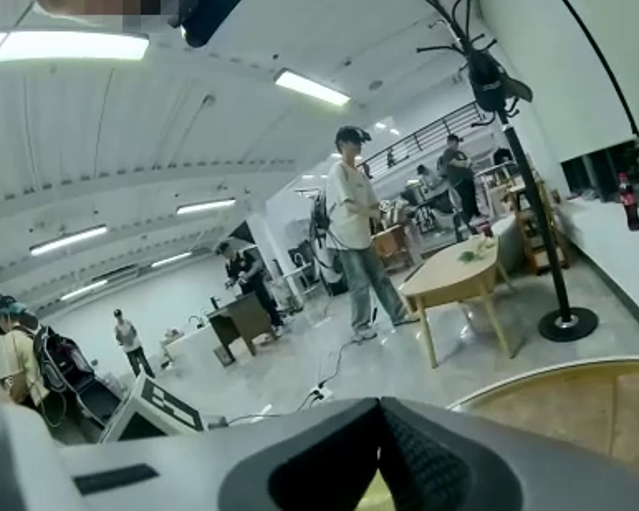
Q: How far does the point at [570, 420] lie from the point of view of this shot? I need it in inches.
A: 8.1
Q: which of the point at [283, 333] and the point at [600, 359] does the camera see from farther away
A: point at [283, 333]
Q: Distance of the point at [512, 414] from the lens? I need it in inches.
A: 10.7
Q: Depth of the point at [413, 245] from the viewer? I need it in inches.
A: 165.9
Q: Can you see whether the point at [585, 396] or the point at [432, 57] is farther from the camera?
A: point at [432, 57]
